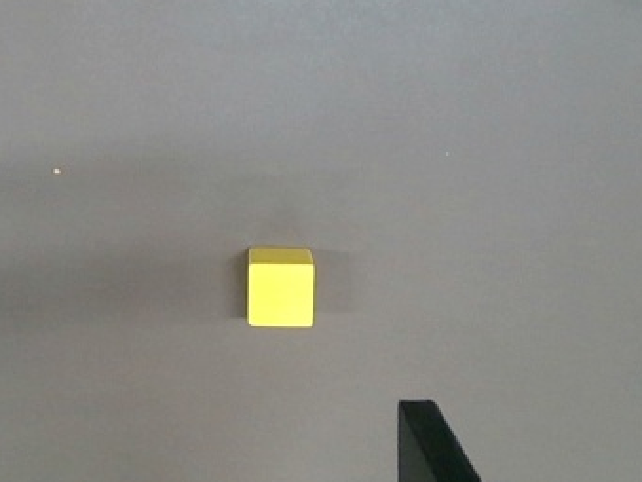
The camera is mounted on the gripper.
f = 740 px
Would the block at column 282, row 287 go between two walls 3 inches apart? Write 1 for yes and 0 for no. 1
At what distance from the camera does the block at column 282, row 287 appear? 55.4 centimetres
